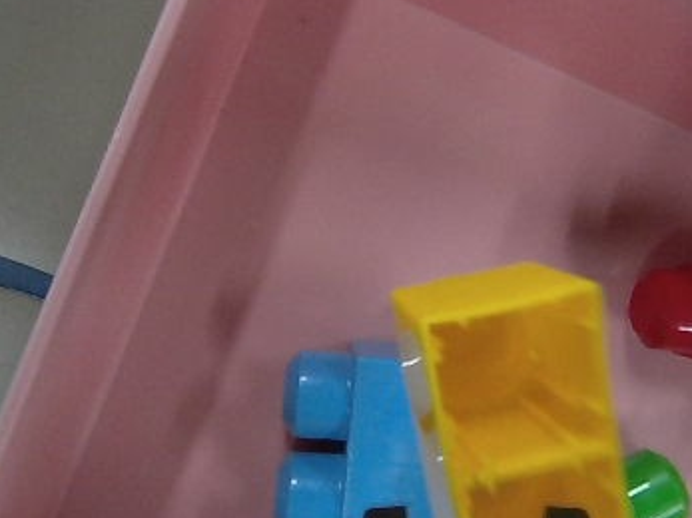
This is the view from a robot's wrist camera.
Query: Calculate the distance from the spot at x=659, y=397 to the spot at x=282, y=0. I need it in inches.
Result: Around 7.4 in.
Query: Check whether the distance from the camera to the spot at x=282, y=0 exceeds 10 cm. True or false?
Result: True
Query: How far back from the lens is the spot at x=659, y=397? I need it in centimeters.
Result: Its depth is about 32.1 cm.
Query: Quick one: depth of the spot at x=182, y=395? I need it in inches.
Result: 12.1 in.
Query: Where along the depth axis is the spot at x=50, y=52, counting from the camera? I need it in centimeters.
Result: I'd estimate 29.9 cm.
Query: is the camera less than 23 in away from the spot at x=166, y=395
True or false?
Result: True
